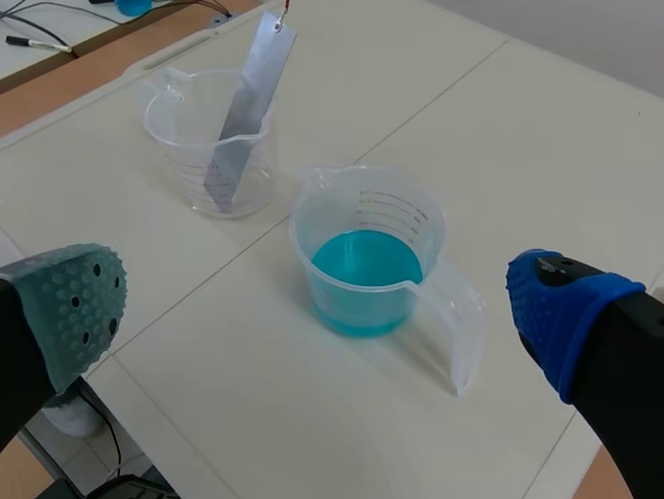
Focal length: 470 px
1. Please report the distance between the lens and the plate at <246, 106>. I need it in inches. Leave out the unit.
14.0
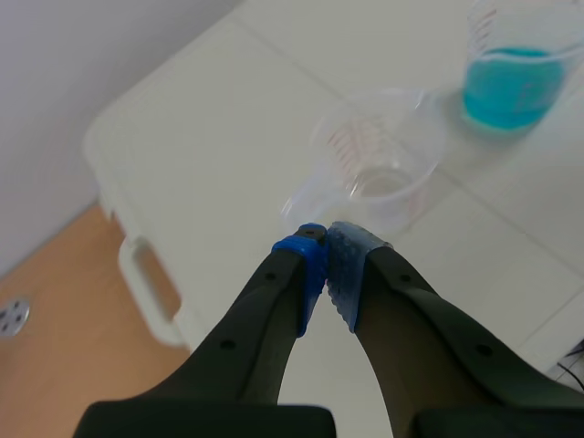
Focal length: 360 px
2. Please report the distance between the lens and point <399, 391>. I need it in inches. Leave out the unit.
3.2
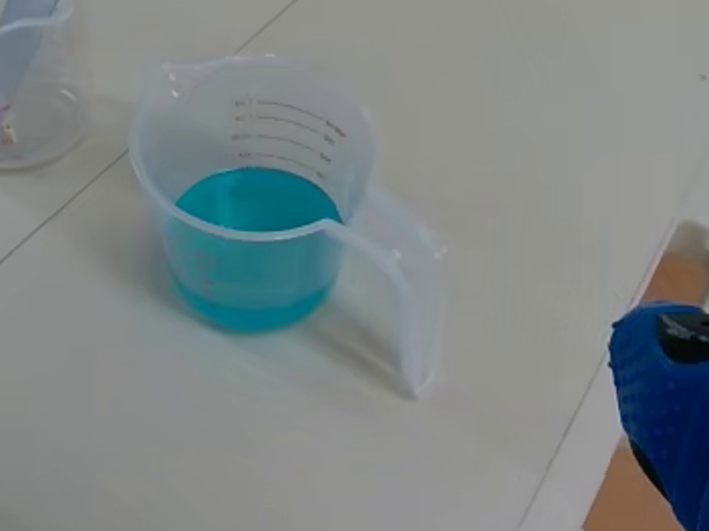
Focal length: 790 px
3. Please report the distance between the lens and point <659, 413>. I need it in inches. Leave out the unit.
3.9
